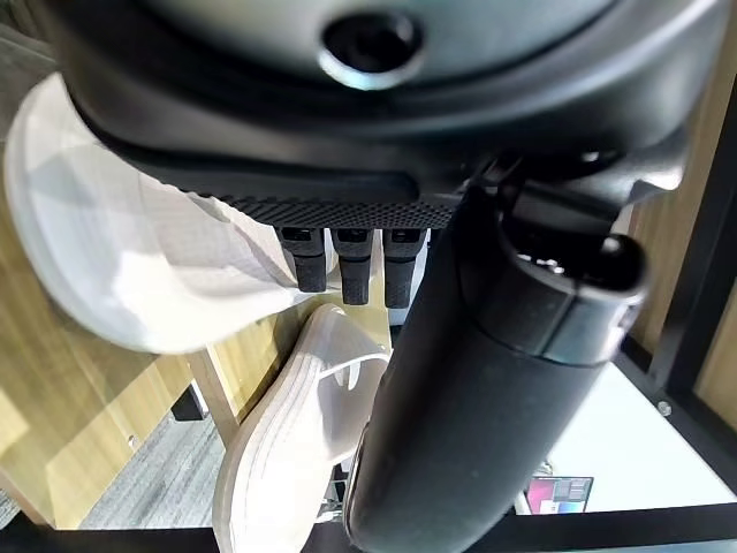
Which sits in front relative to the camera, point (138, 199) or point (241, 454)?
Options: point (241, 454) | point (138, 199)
point (138, 199)

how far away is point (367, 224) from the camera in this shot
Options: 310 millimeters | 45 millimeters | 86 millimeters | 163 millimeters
86 millimeters

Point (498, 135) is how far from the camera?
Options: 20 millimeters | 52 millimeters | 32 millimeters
52 millimeters

